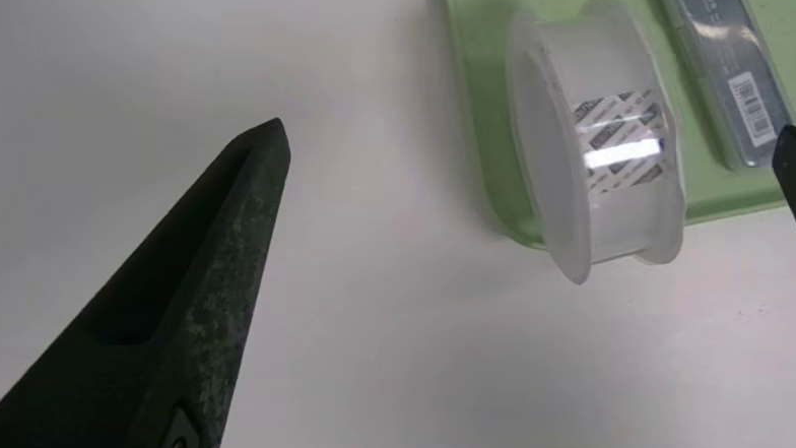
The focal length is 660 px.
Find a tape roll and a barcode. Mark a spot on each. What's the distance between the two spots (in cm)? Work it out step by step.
Tape roll: at (587, 91), depth ≈ 20.6 cm
Barcode: at (758, 125), depth ≈ 30.5 cm
Gap across the image ≈ 9.7 cm
Depth gap = 30.5 - 20.6 = 9.9 cm
Total distance = √(gap across the image² + depth gap²) = √(9.7² + 9.9²) = 13.9 cm
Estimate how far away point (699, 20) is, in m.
0.302
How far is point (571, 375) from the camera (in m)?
0.309
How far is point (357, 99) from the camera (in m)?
0.298
